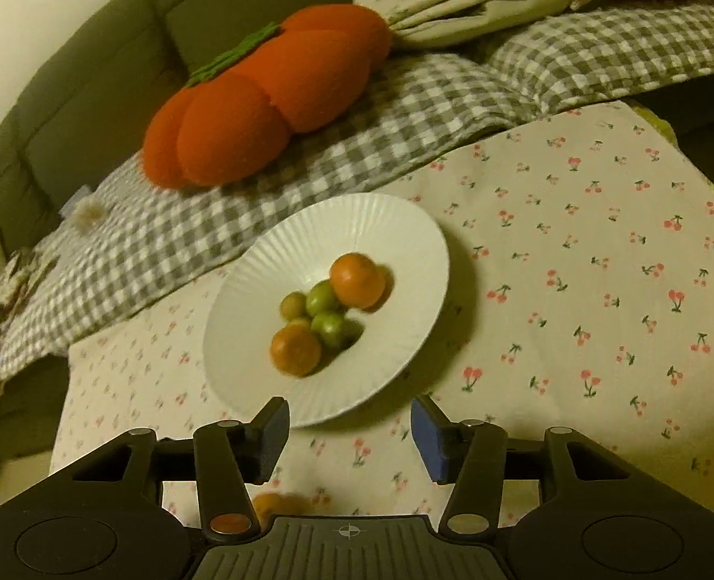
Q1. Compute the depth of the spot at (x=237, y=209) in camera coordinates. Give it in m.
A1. Roughly 0.448 metres.

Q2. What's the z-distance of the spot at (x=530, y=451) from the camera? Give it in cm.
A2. That's 8.2 centimetres.

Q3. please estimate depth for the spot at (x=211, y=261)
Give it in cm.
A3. Looks like 45.6 centimetres.

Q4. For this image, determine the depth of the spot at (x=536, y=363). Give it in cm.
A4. Depth: 23.9 centimetres.

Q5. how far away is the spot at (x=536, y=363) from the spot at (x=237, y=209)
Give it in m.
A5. roughly 0.357 metres

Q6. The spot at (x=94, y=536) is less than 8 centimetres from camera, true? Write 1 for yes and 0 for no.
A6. 1

